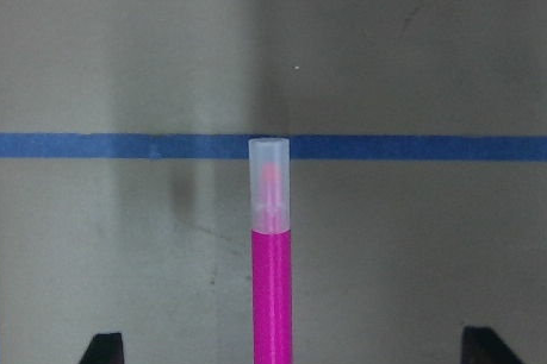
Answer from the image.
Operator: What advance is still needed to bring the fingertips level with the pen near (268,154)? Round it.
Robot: 5 cm.
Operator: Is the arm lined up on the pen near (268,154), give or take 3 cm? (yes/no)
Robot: No.
